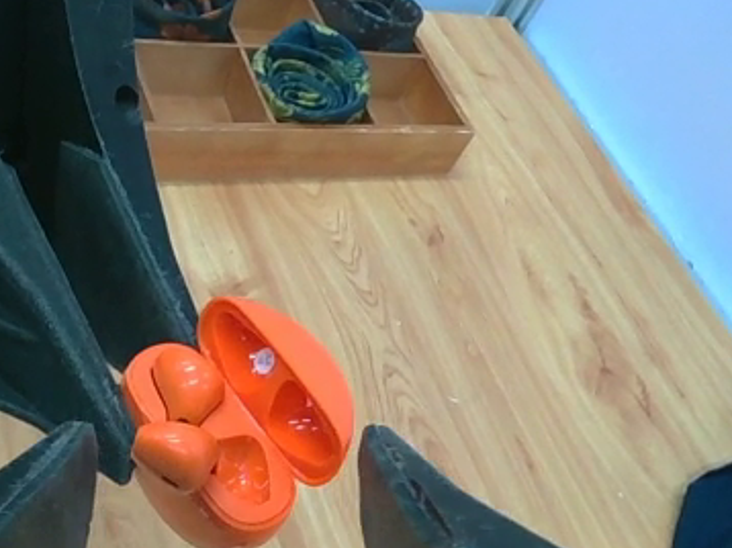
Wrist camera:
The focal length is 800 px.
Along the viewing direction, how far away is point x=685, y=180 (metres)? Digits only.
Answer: 0.763
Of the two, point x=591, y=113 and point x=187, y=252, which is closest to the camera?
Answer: point x=187, y=252
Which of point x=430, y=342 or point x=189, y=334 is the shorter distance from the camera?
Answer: point x=189, y=334
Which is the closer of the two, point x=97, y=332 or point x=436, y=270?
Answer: point x=97, y=332
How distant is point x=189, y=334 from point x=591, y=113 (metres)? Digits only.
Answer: 0.738
